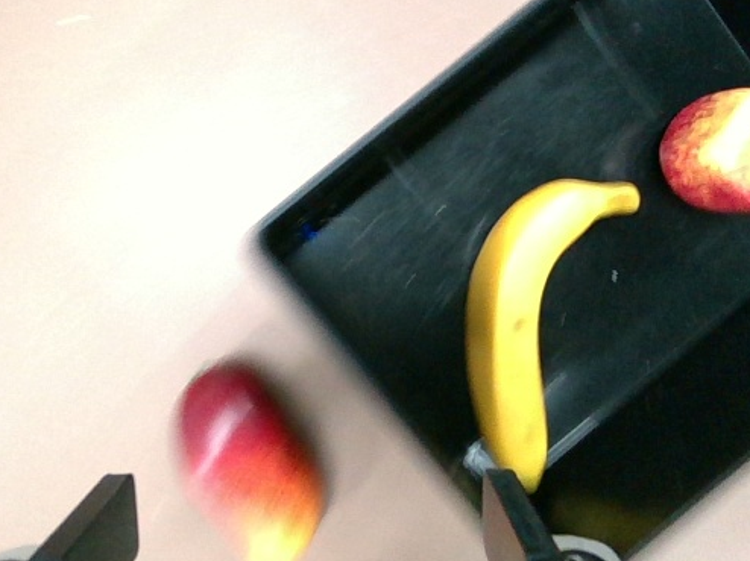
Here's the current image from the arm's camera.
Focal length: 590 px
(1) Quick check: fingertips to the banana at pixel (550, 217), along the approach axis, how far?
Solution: about 6.4 inches
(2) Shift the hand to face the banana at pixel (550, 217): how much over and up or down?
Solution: right 4.7 inches, then up 2.9 inches
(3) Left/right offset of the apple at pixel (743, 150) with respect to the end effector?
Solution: right 8.6 inches
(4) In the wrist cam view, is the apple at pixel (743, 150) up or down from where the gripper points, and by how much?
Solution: up 4.3 inches
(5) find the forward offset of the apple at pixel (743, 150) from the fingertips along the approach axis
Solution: about 6.1 inches
